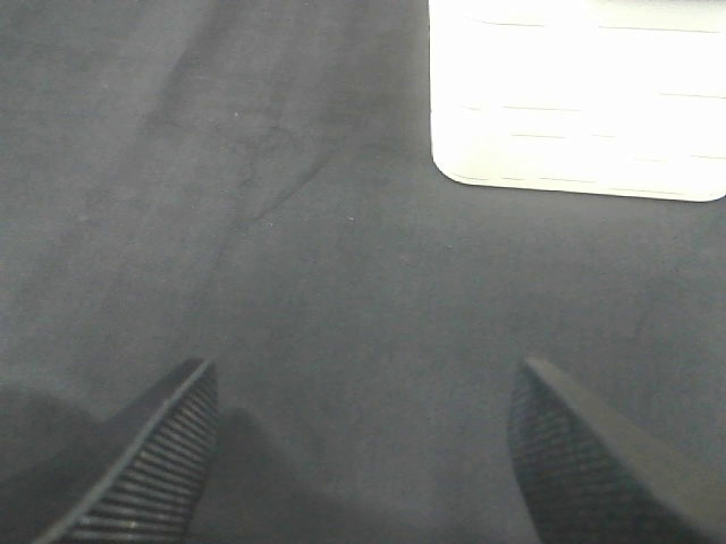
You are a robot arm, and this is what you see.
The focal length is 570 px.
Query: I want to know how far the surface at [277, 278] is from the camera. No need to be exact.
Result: Approximately 38 cm.
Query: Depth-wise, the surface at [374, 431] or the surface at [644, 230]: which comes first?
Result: The surface at [374, 431].
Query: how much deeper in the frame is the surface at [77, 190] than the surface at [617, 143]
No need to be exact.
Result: Approximately 7 cm.
